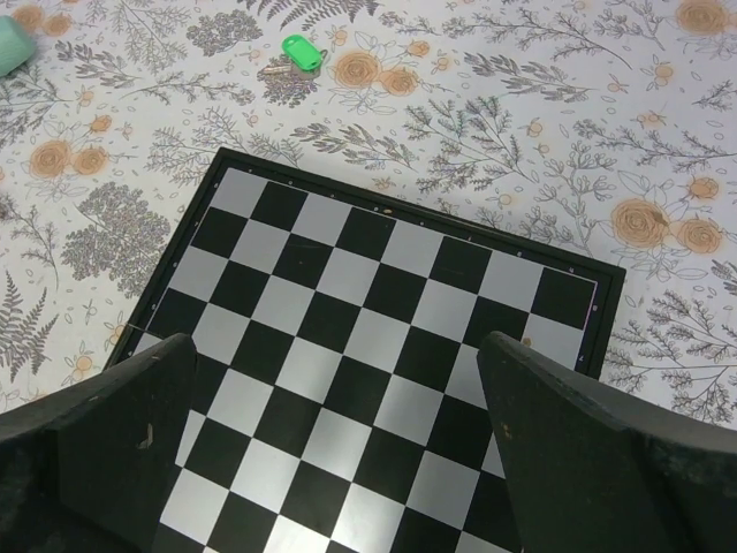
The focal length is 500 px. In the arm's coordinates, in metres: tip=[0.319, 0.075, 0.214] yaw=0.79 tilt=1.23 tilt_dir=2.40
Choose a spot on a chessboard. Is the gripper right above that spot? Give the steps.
Chessboard: pixel (364, 347)
Spot straight below the gripper: (377, 407)
Gap right in the picture ~ -0.008 m
Gap up in the picture ~ 0.040 m
Picture right, in the arm's axes = (cos(yaw), sin(yaw)) = (cos(0.79), sin(0.79)) = (0.704, 0.710)
Picture up, in the arm's axes = (-sin(yaw), cos(yaw)) = (-0.710, 0.704)
Move = gap right * picture right + gap up * picture up = -0.008 * (0.704, 0.710) + 0.040 * (-0.710, 0.704) = (-0.034, 0.022) m
Target = tip + move = (0.319, 0.075) + (-0.034, 0.022) = (0.285, 0.097) m
Distance to move = sqrt((-0.034)**2 + 0.022**2) = 0.040 m
Lined up (within 0.02 m)? 0.040 >= 0.02, so no
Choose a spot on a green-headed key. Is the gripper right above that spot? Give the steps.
Green-headed key: pixel (303, 52)
Spot straight below the gripper: (377, 407)
Gap right in the picture ~ -0.057 m
Gap up in the picture ~ 0.311 m
Picture right, in the arm's axes = (cos(yaw), sin(yaw)) = (cos(0.79), sin(0.79)) = (0.704, 0.710)
Picture up, in the arm's axes = (-sin(yaw), cos(yaw)) = (-0.710, 0.704)
Move = gap right * picture right + gap up * picture up = -0.057 * (0.704, 0.710) + 0.311 * (-0.710, 0.704) = (-0.261, 0.178) m
Target = tip + move = (0.319, 0.075) + (-0.261, 0.178) = (0.058, 0.253) m
Distance to move = sqrt((-0.261)**2 + 0.178**2) = 0.316 m
Lined up (within 0.02 m)? 0.316 >= 0.02, so no
